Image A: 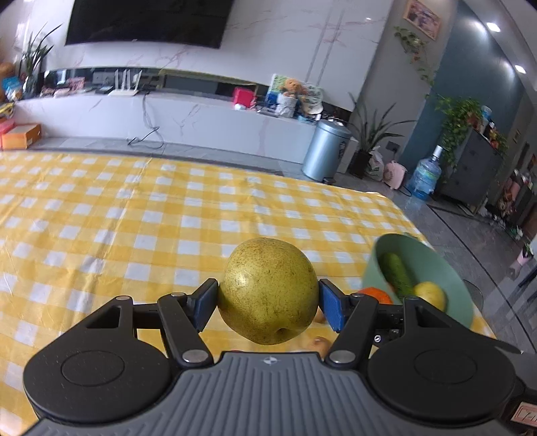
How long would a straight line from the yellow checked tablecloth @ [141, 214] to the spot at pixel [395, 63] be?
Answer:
Estimated: 236.6 cm.
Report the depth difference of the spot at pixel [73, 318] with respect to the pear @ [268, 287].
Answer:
It's 7.2 cm farther away.
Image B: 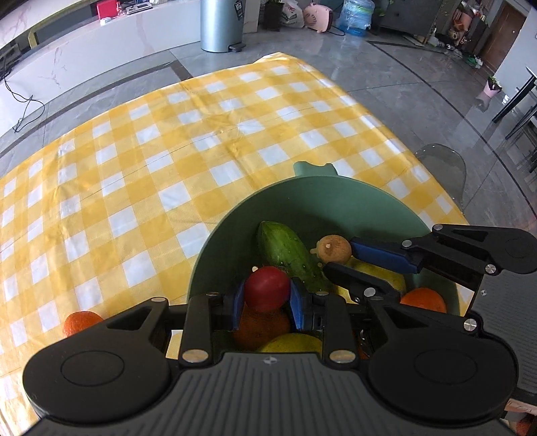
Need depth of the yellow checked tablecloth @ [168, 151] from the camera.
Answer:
Roughly 27.8 cm.
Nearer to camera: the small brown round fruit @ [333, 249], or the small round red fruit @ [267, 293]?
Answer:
Going with the small round red fruit.
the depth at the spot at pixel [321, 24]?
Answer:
Around 145.0 cm.
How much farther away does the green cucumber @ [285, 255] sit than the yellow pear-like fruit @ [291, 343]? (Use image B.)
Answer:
Just about 4.5 cm.
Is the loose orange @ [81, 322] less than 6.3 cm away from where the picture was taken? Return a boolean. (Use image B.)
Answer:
False
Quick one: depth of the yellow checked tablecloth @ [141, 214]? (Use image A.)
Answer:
I'd estimate 36.1 cm.
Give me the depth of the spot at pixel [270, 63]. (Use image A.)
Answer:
159.3 cm.
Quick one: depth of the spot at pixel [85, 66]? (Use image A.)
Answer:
Maybe 122.4 cm.
